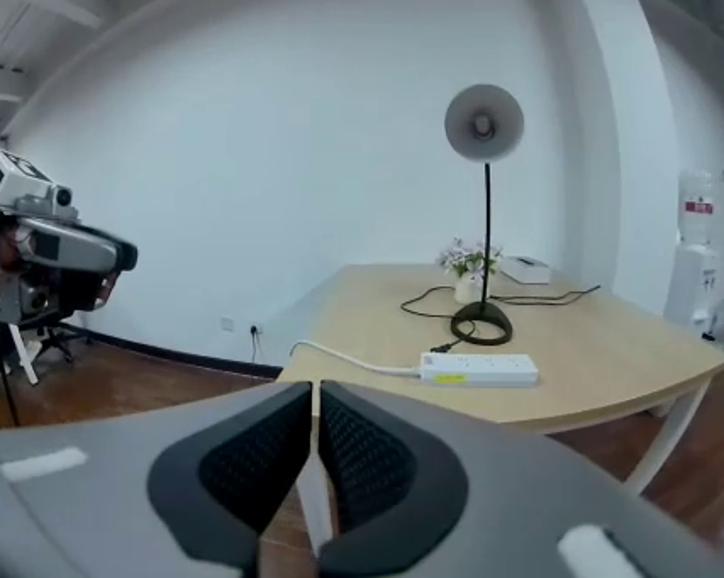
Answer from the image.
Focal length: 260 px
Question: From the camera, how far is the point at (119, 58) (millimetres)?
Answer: 859

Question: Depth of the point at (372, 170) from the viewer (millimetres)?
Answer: 1121

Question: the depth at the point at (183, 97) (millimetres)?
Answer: 1001

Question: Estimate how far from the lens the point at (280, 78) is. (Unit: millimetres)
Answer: 982

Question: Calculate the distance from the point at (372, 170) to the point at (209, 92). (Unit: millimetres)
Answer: 1026

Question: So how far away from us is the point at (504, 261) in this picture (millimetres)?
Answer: 1037

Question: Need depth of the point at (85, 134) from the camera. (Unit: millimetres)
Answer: 1044

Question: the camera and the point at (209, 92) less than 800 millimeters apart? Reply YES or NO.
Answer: NO

